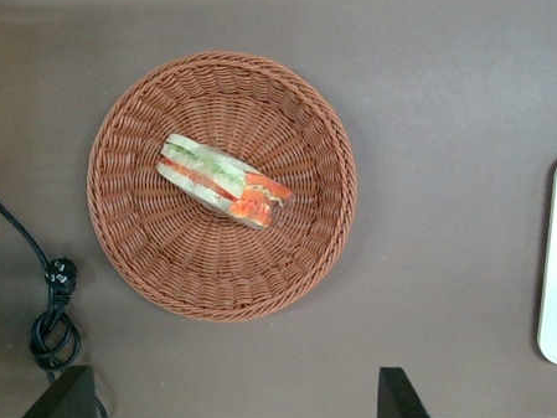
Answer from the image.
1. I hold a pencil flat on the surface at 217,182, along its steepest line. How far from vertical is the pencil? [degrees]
53
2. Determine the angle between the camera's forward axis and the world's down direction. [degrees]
6
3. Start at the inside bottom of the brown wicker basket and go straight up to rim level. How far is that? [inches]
1.8
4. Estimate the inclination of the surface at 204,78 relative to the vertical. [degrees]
31
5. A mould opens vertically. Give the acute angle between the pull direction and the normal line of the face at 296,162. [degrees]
2
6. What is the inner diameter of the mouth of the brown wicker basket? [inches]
10.7
